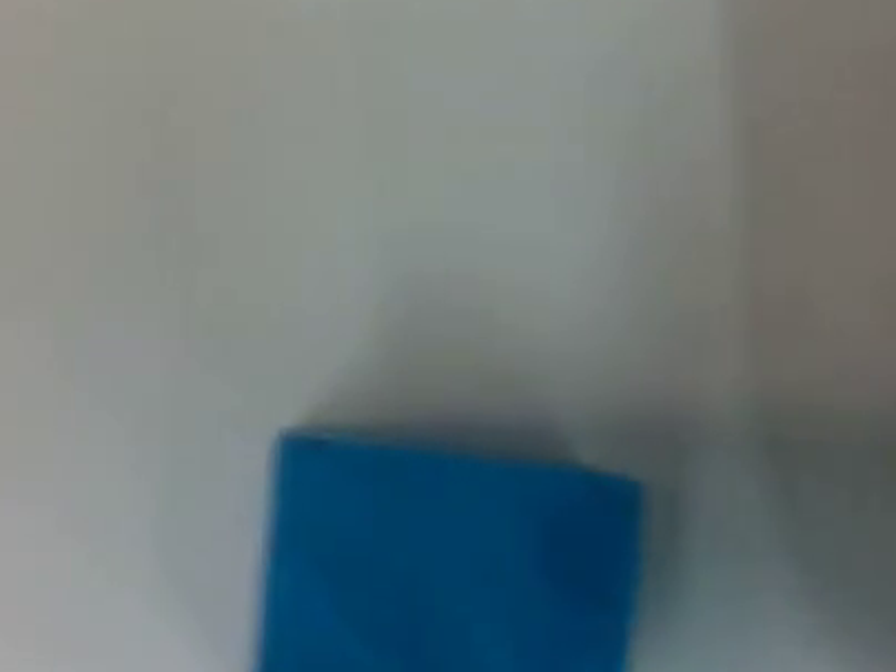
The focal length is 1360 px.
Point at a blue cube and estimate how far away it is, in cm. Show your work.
Location: (444, 635)
Endpoints: (261, 615), (627, 657)
Span in the image = sqrt((627 - 261)**2 + (657 - 615)**2) = 368 px
True span ~ 4.9 cm
Depth = focal length * true span / span in the image = 1360 * 4.9 / 368 = 18.1 cm
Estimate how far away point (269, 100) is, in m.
0.23
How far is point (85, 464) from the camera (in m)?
0.22
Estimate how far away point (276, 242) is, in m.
0.23
